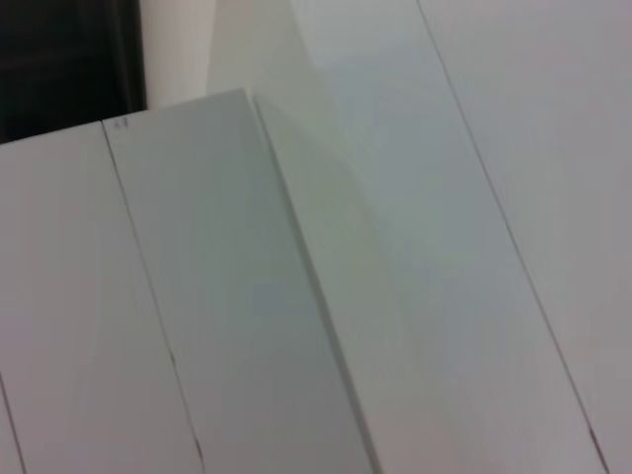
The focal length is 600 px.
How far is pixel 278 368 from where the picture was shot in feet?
4.566

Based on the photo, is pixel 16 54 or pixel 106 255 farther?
pixel 16 54

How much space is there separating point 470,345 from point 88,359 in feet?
3.074

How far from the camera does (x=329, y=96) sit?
1.009 metres

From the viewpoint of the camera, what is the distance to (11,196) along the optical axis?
1.414 meters

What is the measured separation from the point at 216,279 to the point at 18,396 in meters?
0.498

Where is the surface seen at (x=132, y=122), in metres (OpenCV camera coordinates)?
(-0.464, -0.284, 1.470)

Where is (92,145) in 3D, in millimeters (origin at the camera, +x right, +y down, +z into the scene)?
(-555, -225, 1452)

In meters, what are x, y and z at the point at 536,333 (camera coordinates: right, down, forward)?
(0.227, 0.100, 0.639)

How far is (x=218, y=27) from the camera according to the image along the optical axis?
1607 millimetres

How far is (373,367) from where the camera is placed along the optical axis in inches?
46.86

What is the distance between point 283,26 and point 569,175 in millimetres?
745

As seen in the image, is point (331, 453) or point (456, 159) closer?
point (456, 159)

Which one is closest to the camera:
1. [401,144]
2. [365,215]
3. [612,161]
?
[612,161]

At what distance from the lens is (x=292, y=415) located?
1.376 meters

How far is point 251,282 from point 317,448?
409 mm

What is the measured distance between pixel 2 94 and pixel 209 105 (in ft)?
9.514

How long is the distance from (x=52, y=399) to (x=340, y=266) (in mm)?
715

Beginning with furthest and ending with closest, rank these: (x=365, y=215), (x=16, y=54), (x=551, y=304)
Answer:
(x=16, y=54)
(x=365, y=215)
(x=551, y=304)

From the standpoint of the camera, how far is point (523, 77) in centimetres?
55.2

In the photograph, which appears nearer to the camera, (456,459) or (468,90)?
(468,90)

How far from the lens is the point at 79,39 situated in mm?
3597

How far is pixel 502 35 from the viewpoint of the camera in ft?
1.853
